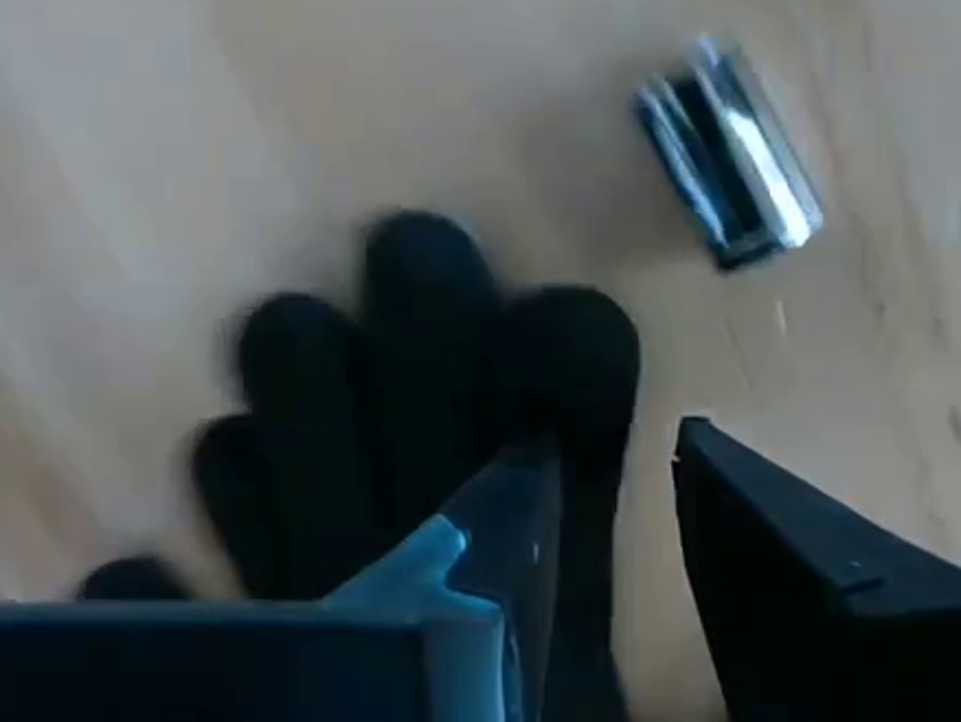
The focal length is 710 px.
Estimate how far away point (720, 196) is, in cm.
9.8
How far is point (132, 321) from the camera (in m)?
0.137
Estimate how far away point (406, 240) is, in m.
0.109
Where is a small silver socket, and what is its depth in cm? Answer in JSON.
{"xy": [731, 152], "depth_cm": 9.5}
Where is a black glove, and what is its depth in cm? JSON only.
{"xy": [415, 361], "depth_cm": 10.9}
